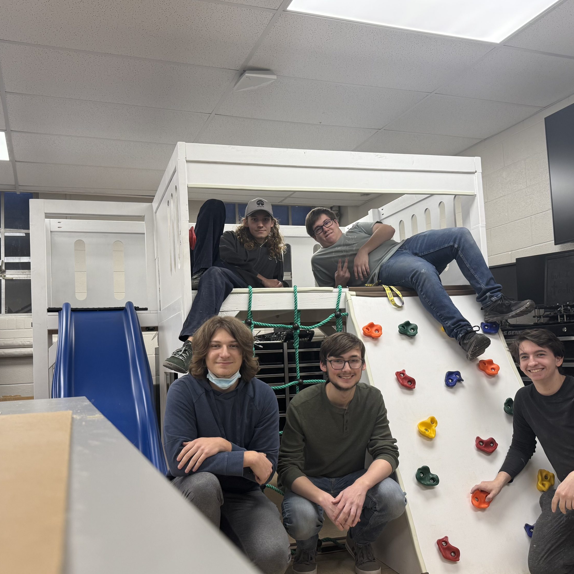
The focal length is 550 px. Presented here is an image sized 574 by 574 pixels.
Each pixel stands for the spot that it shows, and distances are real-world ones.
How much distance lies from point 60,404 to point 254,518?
1.03m

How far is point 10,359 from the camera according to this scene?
5.26 m

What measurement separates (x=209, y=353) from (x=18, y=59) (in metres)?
2.46

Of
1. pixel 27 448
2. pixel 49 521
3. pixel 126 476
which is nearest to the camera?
pixel 49 521

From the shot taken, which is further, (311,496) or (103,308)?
(103,308)

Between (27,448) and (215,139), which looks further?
(215,139)

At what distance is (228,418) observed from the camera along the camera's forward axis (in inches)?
75.2

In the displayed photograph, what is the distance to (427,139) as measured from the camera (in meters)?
4.99

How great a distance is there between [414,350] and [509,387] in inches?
18.1

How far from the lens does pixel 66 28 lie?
301 cm

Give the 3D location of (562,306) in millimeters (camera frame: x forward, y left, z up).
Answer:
(3006, -1476, -103)

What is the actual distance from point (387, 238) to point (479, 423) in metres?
1.12

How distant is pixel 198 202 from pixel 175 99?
2429mm

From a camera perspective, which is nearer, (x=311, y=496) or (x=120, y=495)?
(x=120, y=495)

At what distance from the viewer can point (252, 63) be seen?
3512 millimetres

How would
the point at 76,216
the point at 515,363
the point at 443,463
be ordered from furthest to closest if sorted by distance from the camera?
the point at 76,216
the point at 515,363
the point at 443,463

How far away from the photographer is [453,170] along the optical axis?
3098 millimetres

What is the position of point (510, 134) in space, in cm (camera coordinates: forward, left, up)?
(471, -187, 128)

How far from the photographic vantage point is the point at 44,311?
3617 mm

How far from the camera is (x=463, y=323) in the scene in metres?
2.56

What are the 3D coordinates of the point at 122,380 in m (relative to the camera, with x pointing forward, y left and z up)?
(3.31, 0.99, -0.56)

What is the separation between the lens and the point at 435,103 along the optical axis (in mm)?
4274

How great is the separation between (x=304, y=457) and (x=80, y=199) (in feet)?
16.3
